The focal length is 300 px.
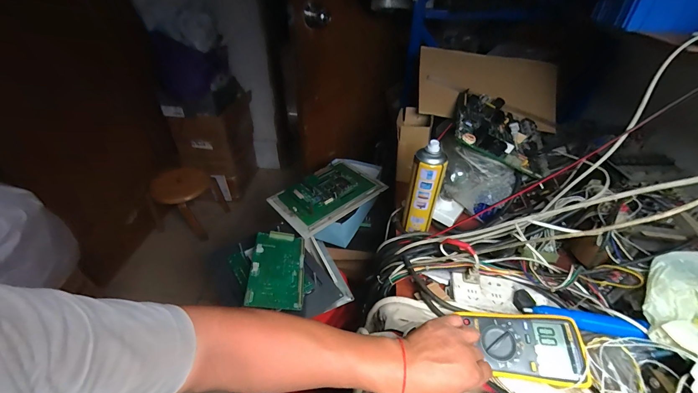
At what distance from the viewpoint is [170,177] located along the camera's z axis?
1.389 meters

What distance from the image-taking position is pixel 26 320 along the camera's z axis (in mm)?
192

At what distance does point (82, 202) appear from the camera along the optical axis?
1.020 meters

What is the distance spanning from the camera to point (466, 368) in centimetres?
34.3

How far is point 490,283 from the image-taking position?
21.81 inches

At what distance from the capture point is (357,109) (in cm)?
119.5

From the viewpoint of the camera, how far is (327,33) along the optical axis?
901 millimetres

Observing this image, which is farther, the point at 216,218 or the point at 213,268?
the point at 216,218

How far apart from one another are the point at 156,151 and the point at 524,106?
151.2 centimetres

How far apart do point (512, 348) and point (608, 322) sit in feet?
0.567

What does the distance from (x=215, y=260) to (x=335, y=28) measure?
0.737 m

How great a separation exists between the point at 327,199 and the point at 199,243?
3.196ft

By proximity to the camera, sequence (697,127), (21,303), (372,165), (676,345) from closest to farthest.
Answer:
(21,303)
(676,345)
(697,127)
(372,165)

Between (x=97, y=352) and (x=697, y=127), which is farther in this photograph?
(x=697, y=127)

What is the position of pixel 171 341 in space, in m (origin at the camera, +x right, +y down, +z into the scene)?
(-0.159, 0.129, 0.268)

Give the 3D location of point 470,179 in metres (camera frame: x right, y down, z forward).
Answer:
(0.284, -0.040, 0.701)

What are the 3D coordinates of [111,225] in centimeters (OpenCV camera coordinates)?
(-89.3, 10.9, 112.7)

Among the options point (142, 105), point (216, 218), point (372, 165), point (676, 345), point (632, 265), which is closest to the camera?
point (676, 345)

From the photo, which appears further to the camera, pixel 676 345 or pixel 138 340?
pixel 676 345

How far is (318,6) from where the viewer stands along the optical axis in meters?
0.832

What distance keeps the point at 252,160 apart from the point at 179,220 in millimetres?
463

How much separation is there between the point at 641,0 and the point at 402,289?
59.2 cm

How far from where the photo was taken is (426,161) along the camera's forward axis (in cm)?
56.9
